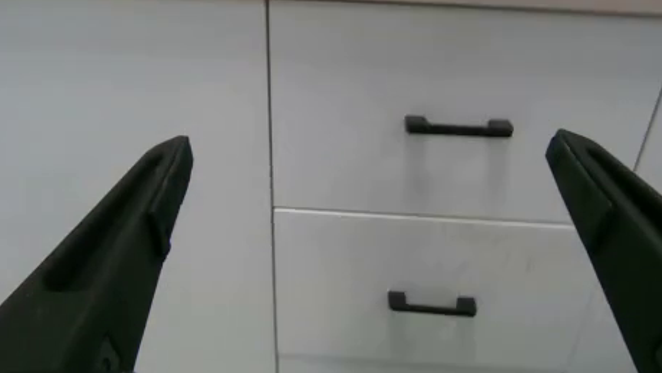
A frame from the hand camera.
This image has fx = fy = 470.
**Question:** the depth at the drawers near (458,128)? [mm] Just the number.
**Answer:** 440

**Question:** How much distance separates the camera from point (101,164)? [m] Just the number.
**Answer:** 0.491

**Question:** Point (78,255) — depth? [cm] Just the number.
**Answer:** 8.8

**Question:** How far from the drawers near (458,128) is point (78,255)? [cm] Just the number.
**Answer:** 39.5

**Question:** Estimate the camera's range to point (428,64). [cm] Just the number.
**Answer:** 43.2

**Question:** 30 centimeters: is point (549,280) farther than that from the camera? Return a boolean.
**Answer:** true

